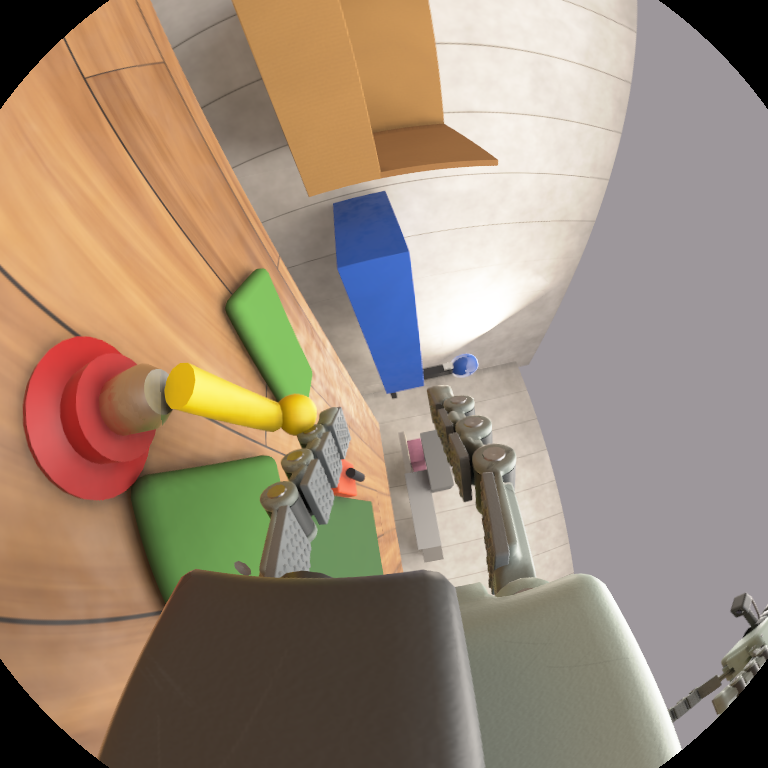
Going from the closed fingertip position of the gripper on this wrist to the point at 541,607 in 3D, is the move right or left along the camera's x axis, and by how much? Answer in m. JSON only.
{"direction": "right", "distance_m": 0.021}

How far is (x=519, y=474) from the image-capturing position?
220.0 cm

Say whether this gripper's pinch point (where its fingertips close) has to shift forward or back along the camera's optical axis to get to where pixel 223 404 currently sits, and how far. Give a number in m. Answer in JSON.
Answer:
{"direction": "back", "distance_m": 0.058}

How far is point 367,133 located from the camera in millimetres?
441

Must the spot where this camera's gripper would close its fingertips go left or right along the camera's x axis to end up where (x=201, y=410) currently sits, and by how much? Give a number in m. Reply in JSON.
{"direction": "left", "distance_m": 0.063}

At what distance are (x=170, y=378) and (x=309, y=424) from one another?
7.4 centimetres

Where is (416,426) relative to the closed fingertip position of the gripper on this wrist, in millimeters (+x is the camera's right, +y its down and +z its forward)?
(293, 362, 2403)

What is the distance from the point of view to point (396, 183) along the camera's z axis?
3.244ft

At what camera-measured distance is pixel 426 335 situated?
6.706 ft

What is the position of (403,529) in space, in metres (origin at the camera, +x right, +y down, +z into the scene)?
(0.164, 1.225, 2.179)

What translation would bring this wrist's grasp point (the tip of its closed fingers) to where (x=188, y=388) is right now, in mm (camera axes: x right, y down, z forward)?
(-63, -22, -73)

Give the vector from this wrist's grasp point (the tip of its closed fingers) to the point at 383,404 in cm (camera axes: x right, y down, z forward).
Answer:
(-0.7, 17.1, 254.8)

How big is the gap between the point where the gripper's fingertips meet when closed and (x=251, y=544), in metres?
0.127

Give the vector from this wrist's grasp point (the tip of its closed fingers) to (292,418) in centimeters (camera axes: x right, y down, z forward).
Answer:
(-4.6, -0.7, -1.5)

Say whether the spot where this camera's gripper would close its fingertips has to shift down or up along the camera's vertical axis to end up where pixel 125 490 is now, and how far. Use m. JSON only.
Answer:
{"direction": "down", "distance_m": 0.027}

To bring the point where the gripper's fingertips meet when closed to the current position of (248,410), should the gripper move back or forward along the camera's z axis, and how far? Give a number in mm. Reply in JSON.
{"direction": "back", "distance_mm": 43}

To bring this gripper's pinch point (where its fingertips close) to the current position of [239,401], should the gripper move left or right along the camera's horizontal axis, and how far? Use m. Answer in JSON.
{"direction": "left", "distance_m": 0.057}

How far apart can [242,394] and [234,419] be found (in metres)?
0.010

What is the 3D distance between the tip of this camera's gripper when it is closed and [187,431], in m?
0.132
